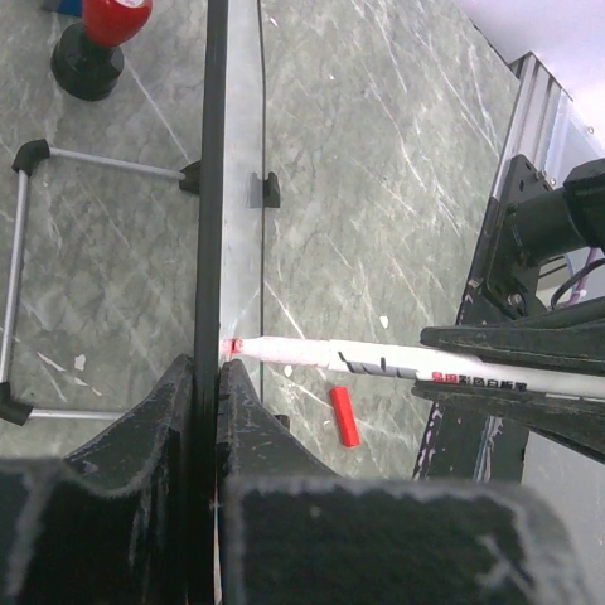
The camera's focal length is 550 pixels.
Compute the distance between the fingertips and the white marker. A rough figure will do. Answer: 66 mm
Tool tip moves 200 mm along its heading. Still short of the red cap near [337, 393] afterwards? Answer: no
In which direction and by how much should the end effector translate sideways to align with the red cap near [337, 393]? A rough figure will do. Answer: right 77 mm
